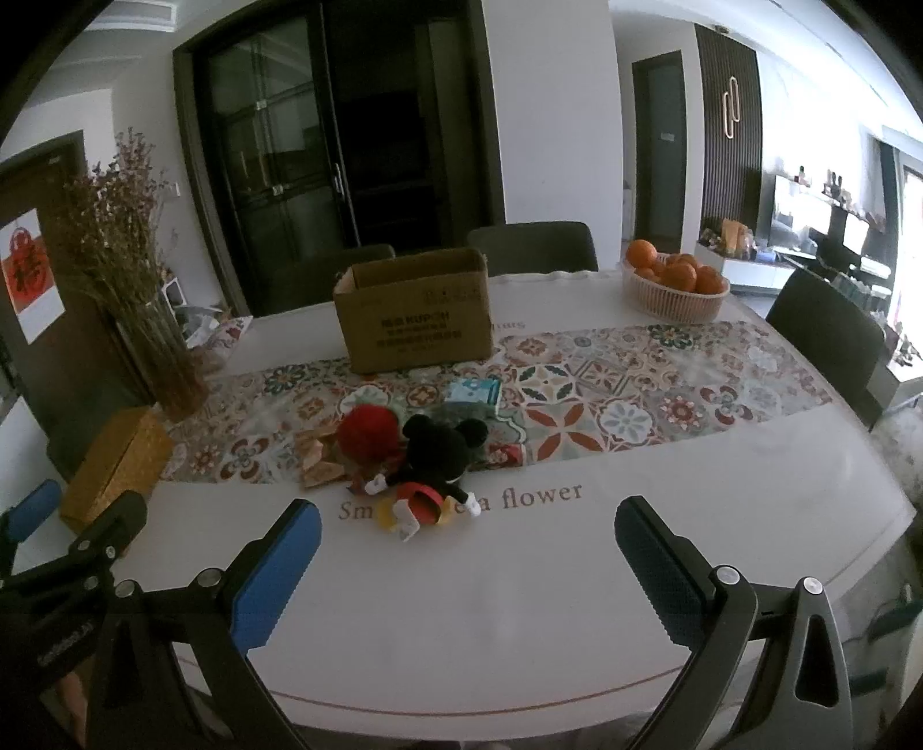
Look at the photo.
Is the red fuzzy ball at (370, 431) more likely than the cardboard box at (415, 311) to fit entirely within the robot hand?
yes

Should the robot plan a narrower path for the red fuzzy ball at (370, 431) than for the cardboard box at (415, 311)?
yes

